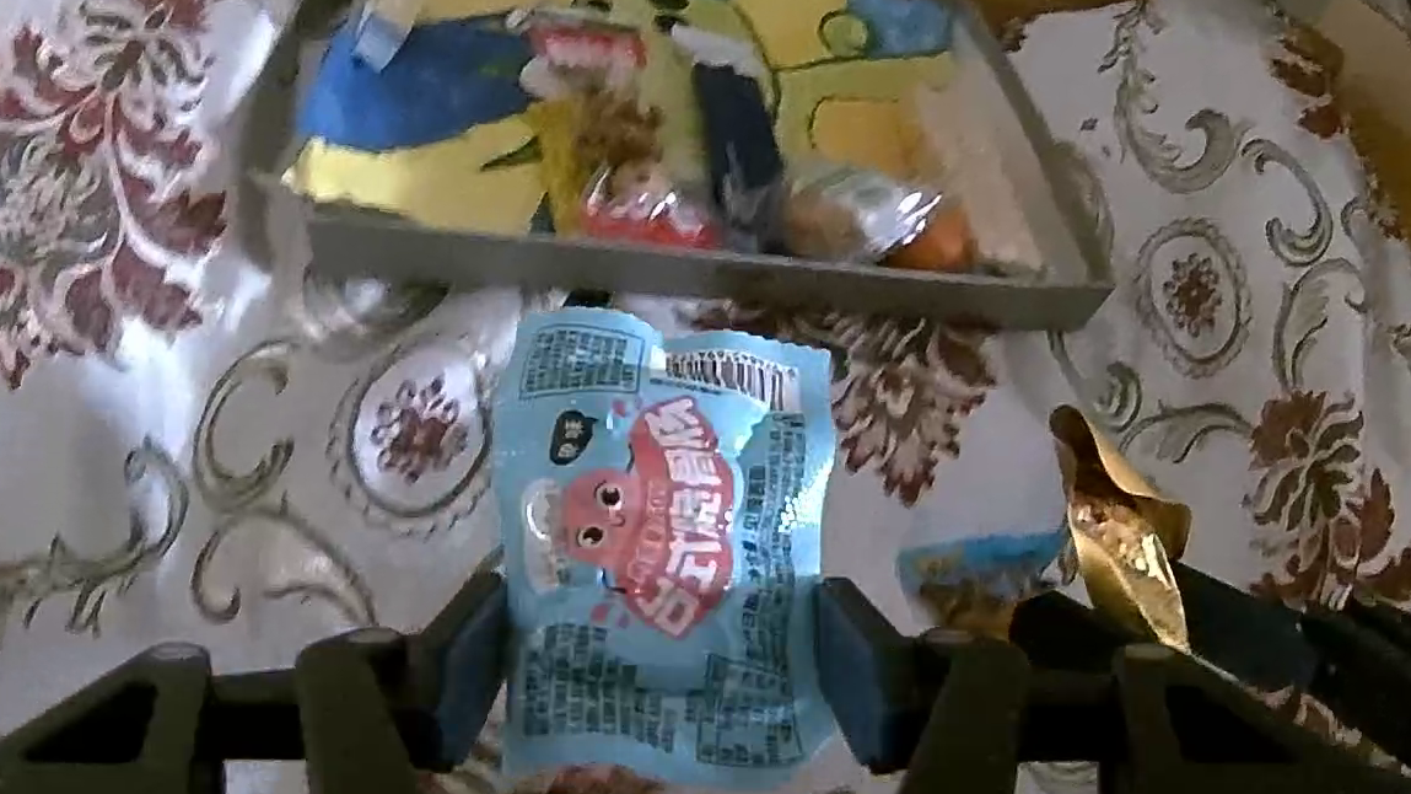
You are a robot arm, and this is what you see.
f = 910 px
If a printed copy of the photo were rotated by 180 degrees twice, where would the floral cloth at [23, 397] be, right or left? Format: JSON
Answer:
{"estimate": "left"}
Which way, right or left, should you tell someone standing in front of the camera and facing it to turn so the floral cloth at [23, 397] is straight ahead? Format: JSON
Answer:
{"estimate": "right"}
